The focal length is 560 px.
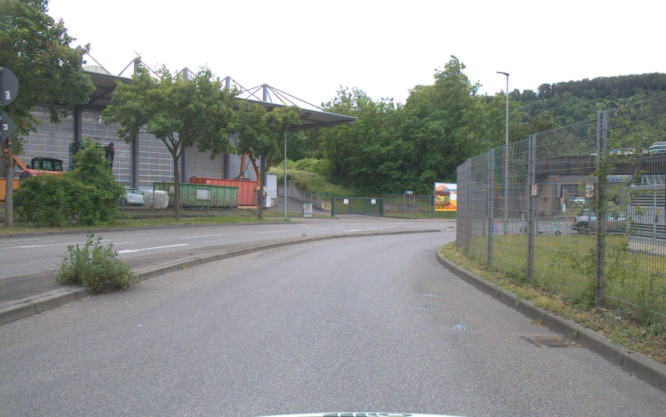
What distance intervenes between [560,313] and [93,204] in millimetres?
25090

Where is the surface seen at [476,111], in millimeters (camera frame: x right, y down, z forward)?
(14653, -9510, 59445)

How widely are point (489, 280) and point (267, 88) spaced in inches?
2079

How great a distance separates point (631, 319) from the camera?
21.4ft

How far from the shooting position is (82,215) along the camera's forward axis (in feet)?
91.6

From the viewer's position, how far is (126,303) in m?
8.31

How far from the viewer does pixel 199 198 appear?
42.6 metres

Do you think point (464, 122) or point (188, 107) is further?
point (464, 122)

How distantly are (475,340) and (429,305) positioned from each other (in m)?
2.28

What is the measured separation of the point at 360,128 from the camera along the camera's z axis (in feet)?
213

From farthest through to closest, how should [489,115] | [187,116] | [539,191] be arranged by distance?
[489,115]
[187,116]
[539,191]

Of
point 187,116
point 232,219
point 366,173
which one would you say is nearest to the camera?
point 187,116

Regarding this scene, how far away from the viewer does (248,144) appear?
4018 centimetres

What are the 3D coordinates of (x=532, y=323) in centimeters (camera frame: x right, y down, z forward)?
(260, 151, 750)

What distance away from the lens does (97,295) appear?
28.7 feet

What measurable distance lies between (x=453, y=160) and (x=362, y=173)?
12.6 metres

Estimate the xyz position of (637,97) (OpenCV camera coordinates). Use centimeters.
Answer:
(346, -119, 649)

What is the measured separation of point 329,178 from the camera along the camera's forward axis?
74.9 meters

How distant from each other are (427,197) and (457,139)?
674cm

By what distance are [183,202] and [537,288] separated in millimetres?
33831

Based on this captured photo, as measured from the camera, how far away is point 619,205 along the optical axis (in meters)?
7.04

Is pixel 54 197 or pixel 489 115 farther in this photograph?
pixel 489 115

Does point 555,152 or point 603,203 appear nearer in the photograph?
point 603,203
